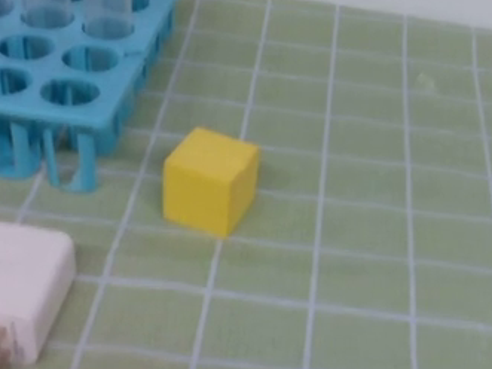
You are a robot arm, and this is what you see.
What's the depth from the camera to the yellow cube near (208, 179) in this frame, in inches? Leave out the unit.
16.8

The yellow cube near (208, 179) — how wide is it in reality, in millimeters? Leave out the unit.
49

